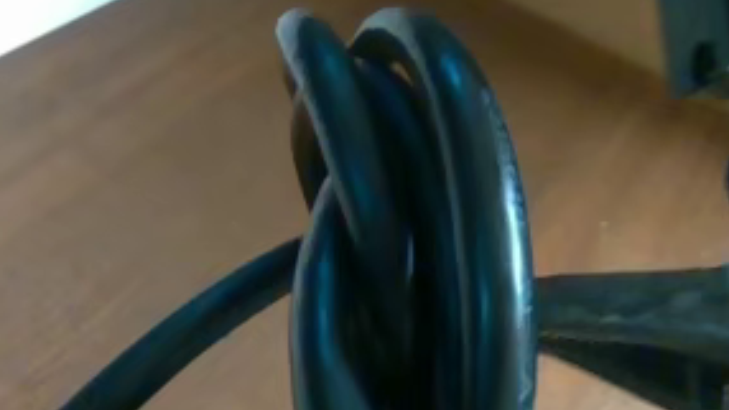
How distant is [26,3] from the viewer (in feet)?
2.284

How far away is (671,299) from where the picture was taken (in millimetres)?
98

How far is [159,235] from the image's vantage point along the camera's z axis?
1.958 ft

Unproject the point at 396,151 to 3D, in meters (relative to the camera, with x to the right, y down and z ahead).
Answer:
(0.003, -0.005, 0.071)

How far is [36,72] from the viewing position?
27.37 inches

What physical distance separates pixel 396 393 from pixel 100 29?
74.5cm

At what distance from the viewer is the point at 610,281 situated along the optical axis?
0.101m

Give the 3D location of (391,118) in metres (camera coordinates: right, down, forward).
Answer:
(0.003, -0.008, 0.073)

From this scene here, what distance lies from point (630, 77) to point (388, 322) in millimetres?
851

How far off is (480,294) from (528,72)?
2.596 ft

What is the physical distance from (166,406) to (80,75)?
0.322 meters

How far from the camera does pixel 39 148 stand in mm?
636

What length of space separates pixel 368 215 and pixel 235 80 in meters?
0.684

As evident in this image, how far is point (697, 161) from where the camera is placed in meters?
0.773

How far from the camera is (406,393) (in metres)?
0.063

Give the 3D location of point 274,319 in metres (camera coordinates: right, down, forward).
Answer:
(-0.059, 0.077, 0.560)

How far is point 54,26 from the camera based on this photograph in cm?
73.7
